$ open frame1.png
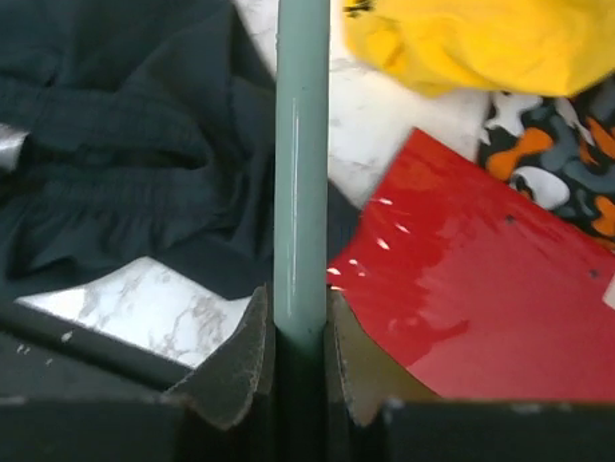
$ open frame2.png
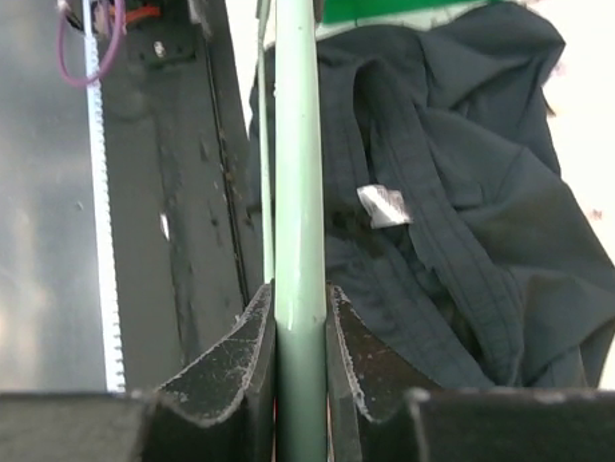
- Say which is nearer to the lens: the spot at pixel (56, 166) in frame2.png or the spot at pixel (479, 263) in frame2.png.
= spot at pixel (479, 263) in frame2.png
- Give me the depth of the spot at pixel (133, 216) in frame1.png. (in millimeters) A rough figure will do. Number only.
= 405
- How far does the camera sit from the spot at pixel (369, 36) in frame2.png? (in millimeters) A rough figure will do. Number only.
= 515
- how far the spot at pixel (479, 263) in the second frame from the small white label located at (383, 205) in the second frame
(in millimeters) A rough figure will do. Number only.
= 92
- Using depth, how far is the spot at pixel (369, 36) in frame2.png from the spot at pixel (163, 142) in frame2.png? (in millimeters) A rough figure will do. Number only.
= 231
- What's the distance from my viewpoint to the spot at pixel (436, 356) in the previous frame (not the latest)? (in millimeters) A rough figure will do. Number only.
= 429
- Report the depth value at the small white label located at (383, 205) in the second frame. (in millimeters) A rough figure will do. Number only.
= 446
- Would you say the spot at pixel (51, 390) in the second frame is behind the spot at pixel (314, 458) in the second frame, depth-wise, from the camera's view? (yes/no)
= yes
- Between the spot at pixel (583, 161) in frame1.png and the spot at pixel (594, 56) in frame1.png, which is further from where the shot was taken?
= spot at pixel (583, 161) in frame1.png
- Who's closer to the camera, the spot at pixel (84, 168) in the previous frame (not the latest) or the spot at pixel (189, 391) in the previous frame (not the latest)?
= spot at pixel (189, 391) in the previous frame (not the latest)
